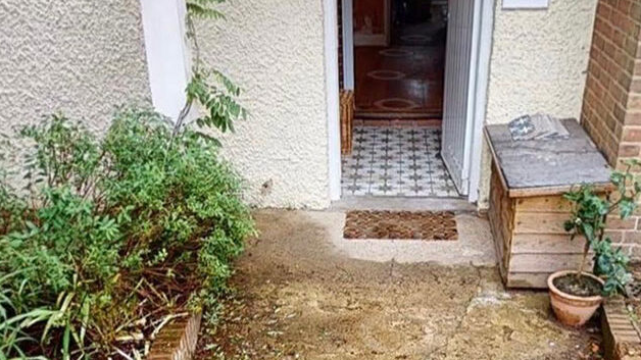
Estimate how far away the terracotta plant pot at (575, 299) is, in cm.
315.0
